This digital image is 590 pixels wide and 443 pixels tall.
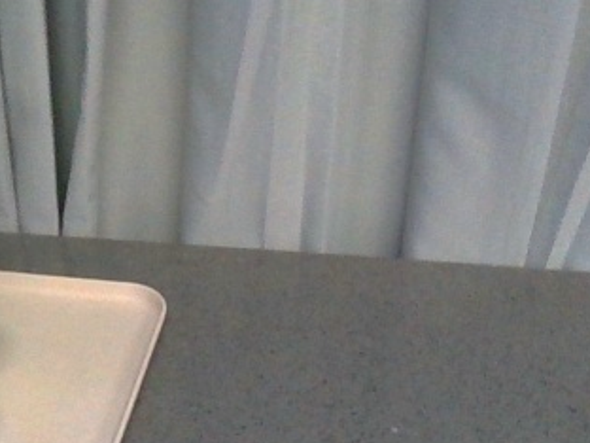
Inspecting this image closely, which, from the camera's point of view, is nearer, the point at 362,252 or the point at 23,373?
the point at 23,373

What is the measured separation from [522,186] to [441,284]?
0.098 m

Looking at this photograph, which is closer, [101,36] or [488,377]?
[488,377]

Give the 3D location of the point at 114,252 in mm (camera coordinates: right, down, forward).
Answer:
(-160, 27, 658)

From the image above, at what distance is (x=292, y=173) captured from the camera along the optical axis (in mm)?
622

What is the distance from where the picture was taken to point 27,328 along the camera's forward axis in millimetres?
539

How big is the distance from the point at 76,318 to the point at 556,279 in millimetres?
395

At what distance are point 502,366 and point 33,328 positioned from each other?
13.31 inches

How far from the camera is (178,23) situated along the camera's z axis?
1.929 feet

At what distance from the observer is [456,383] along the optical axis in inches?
20.35

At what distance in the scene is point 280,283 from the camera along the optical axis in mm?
627

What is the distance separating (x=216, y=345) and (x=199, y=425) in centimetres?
8.8

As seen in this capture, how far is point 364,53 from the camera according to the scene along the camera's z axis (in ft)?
1.960

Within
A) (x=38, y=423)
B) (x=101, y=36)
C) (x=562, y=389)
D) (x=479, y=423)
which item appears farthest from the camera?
(x=101, y=36)

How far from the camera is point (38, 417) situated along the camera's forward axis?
0.447 metres

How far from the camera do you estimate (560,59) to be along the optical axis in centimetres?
55.2

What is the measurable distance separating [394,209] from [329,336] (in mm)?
150

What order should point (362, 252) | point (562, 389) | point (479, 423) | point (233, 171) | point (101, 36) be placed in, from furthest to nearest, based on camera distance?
point (362, 252) → point (233, 171) → point (101, 36) → point (562, 389) → point (479, 423)

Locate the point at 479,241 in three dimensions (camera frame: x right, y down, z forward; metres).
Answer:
(0.147, 0.018, 0.642)

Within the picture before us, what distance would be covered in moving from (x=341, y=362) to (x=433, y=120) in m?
0.199

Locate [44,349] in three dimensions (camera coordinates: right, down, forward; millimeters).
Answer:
(-180, 91, 518)

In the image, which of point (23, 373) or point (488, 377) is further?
point (488, 377)

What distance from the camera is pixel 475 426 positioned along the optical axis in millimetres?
478
